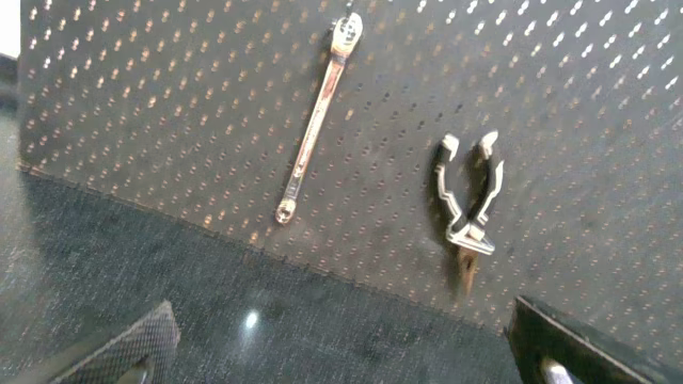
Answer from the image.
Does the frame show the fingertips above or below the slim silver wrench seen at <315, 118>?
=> below
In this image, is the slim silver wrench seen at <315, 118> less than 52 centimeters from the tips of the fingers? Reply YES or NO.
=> YES
